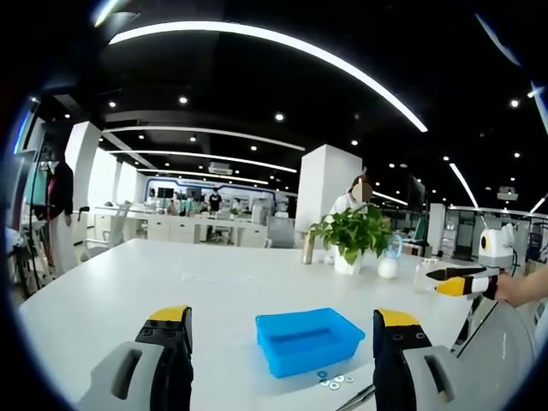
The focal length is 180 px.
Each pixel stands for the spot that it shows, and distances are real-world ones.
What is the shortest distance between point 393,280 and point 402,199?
16.362 feet

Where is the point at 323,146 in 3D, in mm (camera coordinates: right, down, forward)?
(740, -1446, 3197)

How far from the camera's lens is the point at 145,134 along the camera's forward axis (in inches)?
119.06

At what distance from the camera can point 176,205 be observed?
4822mm

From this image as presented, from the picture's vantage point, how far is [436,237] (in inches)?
176.69

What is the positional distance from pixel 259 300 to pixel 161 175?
621.0 cm

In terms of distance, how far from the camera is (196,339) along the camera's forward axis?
0.255m

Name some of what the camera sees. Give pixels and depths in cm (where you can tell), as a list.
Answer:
- blue container (307, 342): 29.7 cm
- table (128, 300)

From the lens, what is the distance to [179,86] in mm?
1787

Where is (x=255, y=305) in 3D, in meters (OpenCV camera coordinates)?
(-0.077, 0.221, 0.439)

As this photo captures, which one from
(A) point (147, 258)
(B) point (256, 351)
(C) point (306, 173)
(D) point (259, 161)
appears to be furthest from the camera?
(D) point (259, 161)

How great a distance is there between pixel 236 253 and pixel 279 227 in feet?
6.148

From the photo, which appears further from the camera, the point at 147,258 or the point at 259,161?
the point at 259,161

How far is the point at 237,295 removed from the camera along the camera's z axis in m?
0.479

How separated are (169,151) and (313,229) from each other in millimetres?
5082

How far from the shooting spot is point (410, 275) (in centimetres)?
77.2

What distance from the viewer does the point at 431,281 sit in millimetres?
500

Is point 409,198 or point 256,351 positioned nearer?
point 256,351
